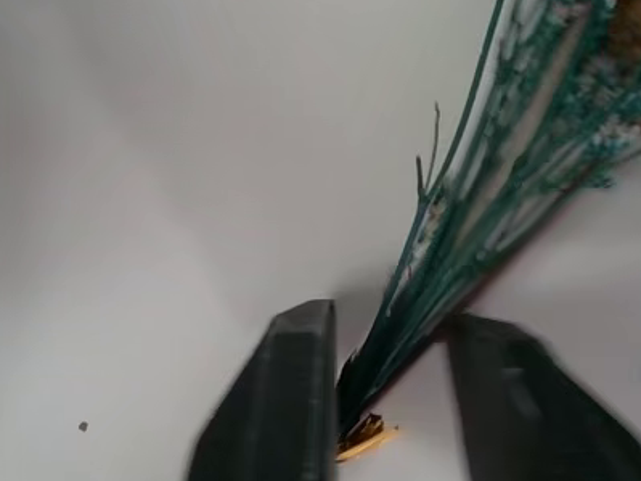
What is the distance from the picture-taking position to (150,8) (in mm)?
112

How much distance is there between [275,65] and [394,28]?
2.1cm

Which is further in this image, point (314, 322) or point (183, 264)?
point (183, 264)

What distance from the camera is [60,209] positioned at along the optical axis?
0.117 metres

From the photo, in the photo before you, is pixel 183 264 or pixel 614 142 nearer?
pixel 614 142

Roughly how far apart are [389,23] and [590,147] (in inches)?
1.59

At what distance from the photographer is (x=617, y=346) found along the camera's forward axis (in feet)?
0.354

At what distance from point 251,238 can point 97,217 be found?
2.9 cm

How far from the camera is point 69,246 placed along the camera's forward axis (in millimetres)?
118

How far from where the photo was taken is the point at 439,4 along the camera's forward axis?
0.346ft

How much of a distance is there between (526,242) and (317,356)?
4.8 centimetres

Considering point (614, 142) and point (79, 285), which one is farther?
point (79, 285)

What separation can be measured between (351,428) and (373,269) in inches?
1.10

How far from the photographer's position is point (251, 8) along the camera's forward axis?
0.361ft

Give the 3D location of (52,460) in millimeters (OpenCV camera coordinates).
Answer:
(-52, 43, 124)

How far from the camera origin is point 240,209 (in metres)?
0.113

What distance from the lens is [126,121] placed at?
0.375ft

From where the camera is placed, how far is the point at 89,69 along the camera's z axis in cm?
11.4

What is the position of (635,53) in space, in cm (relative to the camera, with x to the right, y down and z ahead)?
(4.1, -2.4, 8.2)

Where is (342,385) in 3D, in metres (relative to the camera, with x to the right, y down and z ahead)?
(0.004, 0.024, 0.106)
